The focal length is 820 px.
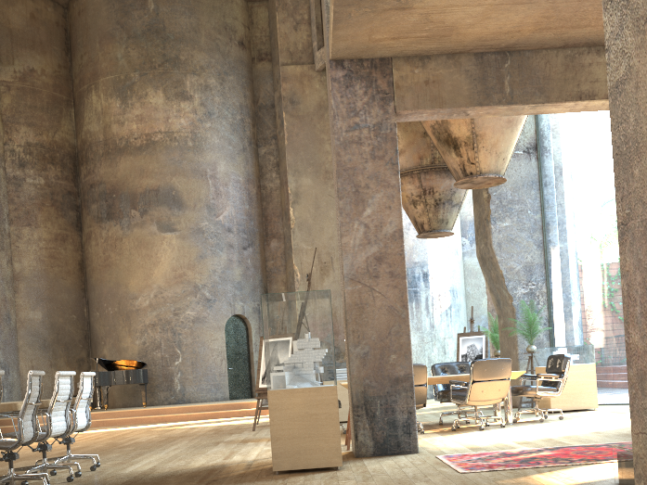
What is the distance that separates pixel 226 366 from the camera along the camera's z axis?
21410 mm

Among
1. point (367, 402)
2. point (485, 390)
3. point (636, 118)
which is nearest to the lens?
point (636, 118)

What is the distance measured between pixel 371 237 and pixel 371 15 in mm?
1979

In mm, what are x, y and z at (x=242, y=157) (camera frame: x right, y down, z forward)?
(-2194, -2274, 23050)

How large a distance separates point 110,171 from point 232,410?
7.55 m

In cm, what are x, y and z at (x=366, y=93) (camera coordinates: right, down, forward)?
(42, -142, 822)

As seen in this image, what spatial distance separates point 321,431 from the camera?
6.78 m

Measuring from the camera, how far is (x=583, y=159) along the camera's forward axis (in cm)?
1823

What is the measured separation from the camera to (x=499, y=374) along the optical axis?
996cm

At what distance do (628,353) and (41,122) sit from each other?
23.2 meters

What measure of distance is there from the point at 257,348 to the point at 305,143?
27.9 ft

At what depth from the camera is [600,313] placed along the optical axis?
30961 millimetres

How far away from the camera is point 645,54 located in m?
1.21

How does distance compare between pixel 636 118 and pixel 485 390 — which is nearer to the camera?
pixel 636 118

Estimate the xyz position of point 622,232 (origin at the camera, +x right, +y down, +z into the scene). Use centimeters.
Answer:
(47, -2, 130)

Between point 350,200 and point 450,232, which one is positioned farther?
point 450,232

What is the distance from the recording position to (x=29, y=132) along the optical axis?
74.0ft

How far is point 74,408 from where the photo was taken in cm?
821

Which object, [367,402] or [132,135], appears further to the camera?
[132,135]

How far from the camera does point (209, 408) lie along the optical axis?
737 inches

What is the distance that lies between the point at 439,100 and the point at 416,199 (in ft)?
29.9

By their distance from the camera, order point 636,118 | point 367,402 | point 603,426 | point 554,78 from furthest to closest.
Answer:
1. point 603,426
2. point 554,78
3. point 367,402
4. point 636,118

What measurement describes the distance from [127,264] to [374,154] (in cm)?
1468
